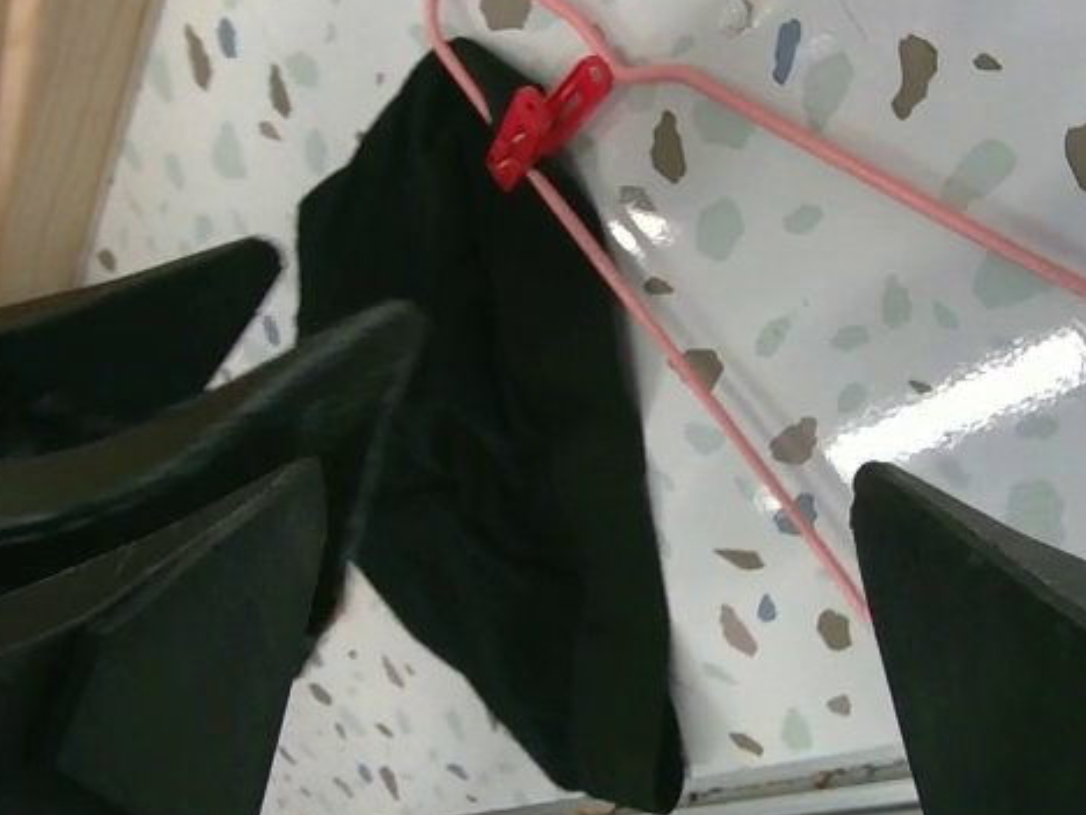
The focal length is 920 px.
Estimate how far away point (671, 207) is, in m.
0.276
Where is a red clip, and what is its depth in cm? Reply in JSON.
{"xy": [539, 124], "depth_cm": 25.9}
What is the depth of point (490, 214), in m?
0.296
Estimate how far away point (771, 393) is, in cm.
28.0
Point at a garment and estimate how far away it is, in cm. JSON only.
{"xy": [509, 537], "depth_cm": 34.1}
